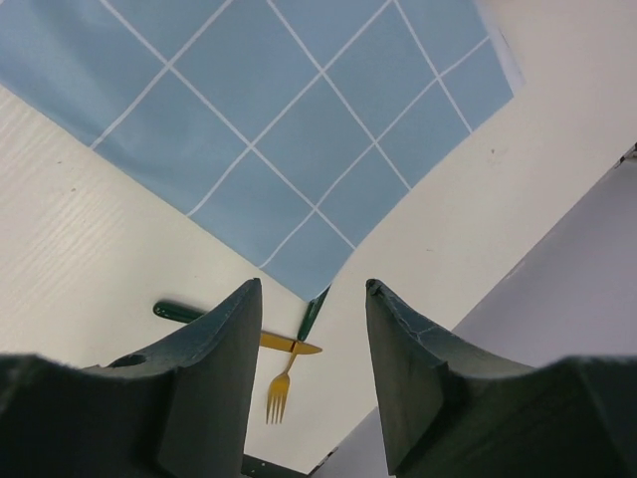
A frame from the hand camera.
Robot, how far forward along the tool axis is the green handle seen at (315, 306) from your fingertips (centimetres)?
12.4 centimetres
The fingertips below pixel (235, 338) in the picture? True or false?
false
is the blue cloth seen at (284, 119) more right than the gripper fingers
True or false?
false
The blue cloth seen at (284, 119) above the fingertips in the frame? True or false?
true
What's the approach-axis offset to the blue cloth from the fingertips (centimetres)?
19.3 centimetres
